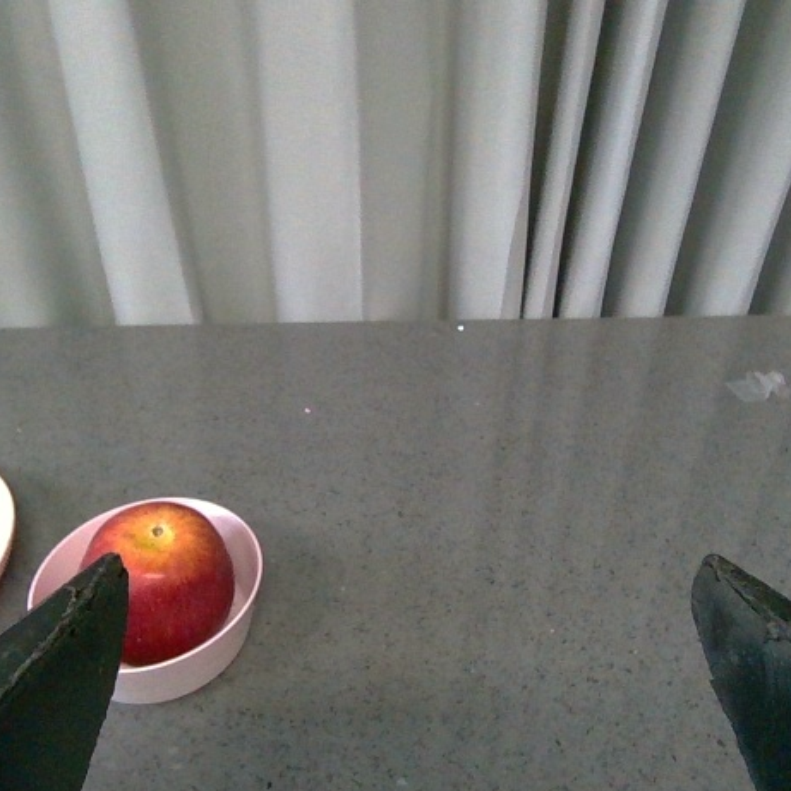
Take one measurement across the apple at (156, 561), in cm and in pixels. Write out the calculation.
True size ≈ 7.9 cm
Edge pixels: (132, 505), (193, 647)
Size in the image = √((193 − 132)² + (647 − 505)²) = 155 px
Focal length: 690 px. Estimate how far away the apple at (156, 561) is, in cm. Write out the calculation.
Distance from the camera = focal length × true size ÷ size in the image = 690 × 7.9 ÷ 155 = 35.2 cm
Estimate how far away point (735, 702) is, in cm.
9.0
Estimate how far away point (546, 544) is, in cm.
43.4
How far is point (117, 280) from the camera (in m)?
0.70
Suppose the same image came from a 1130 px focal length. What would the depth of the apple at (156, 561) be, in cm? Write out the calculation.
Distance from the camera = focal length × true size ÷ size in the image = 1130 × 7.9 ÷ 155 = 57.6 cm
